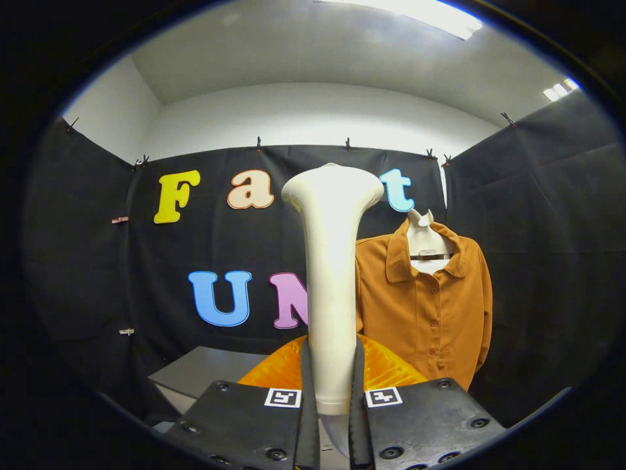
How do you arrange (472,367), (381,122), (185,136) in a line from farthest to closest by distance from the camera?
(381,122) → (185,136) → (472,367)

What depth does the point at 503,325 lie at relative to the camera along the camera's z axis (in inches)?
22.31

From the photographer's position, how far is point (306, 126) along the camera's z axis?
3.872 feet

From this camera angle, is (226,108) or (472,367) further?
(226,108)

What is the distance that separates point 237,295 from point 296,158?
84.7 cm

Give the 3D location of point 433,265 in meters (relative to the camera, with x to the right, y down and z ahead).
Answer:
(0.292, 0.083, 0.453)

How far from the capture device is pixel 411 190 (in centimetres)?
114.4

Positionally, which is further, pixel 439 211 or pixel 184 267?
pixel 439 211

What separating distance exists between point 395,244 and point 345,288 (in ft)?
1.28

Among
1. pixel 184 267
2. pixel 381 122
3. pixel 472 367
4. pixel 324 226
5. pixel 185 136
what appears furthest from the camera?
pixel 381 122

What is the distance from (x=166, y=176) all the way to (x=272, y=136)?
2.258 ft

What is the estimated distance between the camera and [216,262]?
92.9cm

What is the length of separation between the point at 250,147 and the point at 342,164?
1.740 feet

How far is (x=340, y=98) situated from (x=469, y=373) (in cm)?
188.4

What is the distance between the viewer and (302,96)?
1252 millimetres

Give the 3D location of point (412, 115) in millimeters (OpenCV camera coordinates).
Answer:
(762, -1122, 1320)

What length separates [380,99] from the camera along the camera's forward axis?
132.5 centimetres

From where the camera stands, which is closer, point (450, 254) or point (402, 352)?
point (402, 352)

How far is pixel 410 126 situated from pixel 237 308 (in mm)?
1745

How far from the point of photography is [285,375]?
8.0cm

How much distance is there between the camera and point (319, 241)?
130mm

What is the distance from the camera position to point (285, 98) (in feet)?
4.05

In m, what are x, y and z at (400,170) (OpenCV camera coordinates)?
(0.519, -0.453, 1.160)
